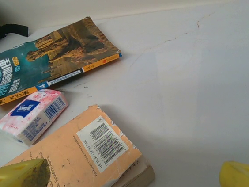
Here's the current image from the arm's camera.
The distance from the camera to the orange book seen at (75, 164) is 157 millimeters.
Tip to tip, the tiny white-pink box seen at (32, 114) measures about 75 millimeters.
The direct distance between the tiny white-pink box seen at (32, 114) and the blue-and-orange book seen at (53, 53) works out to 161 millimeters.
